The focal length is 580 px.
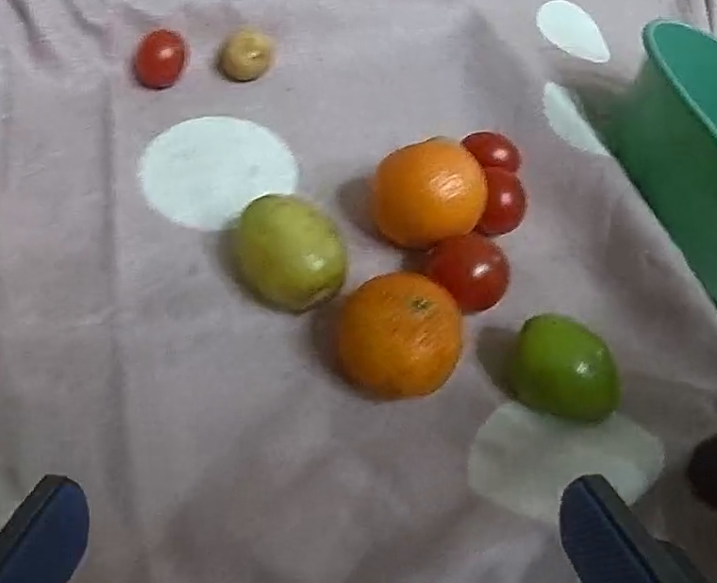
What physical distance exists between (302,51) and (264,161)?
87 millimetres

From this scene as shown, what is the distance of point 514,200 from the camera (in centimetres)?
24.1

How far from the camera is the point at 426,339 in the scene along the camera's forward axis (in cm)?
17.5

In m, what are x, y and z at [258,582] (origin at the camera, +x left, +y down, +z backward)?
(0.024, 0.071, -0.127)

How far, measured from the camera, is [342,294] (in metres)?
0.216

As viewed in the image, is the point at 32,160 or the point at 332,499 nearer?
the point at 332,499

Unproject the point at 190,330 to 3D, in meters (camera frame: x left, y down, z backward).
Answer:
(0.057, 0.013, -0.192)

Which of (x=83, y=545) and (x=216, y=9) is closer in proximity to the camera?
(x=83, y=545)

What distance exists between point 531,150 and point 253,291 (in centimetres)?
15.7

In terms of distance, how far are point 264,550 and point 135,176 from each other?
16.2cm

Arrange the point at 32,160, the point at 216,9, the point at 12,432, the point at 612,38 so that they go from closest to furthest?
1. the point at 12,432
2. the point at 32,160
3. the point at 216,9
4. the point at 612,38

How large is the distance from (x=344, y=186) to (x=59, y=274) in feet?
0.410

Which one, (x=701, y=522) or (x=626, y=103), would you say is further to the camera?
(x=626, y=103)

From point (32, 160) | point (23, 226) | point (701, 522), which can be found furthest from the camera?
point (32, 160)

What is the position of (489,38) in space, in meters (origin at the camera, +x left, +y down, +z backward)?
(-0.077, -0.147, -0.308)

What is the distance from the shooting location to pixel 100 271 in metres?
0.197

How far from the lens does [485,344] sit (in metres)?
0.215

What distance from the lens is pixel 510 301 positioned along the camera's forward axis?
0.231m

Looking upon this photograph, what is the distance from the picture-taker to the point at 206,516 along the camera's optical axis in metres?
0.149

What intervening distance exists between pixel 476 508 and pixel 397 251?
0.113 m

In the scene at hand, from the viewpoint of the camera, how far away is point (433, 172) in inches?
8.31

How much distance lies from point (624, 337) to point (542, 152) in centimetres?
10.1

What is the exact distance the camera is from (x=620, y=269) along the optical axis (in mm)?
238
